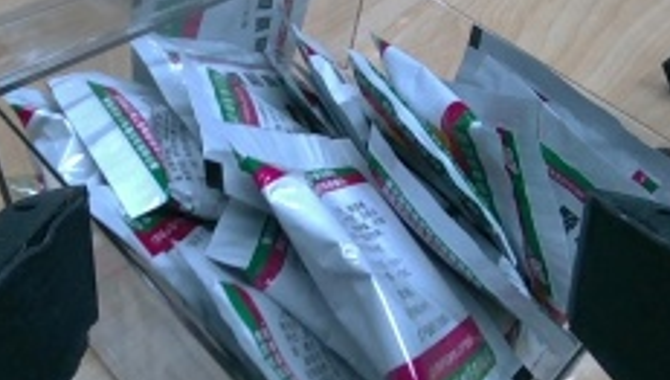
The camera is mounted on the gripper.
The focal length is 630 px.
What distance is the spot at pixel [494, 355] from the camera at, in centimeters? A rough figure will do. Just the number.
15

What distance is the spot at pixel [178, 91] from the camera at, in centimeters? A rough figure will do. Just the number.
19

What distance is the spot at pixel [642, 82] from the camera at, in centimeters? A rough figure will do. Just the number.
39

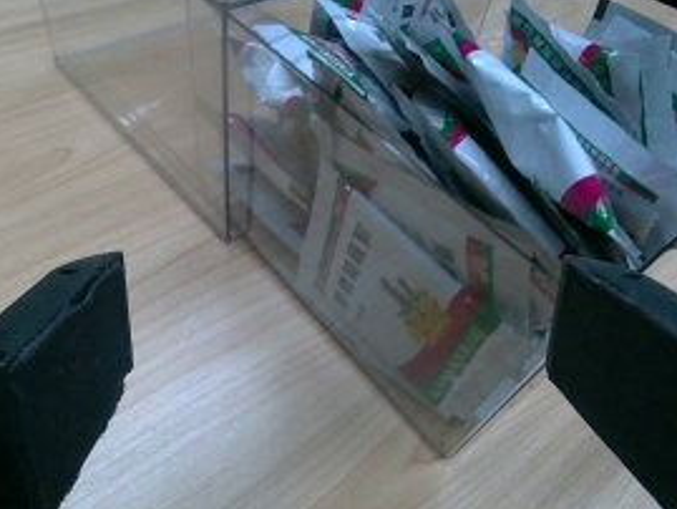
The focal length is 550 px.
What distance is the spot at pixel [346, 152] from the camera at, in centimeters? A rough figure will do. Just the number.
16

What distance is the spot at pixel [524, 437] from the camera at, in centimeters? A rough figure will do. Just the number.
21

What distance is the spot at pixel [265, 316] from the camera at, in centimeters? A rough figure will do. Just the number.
22

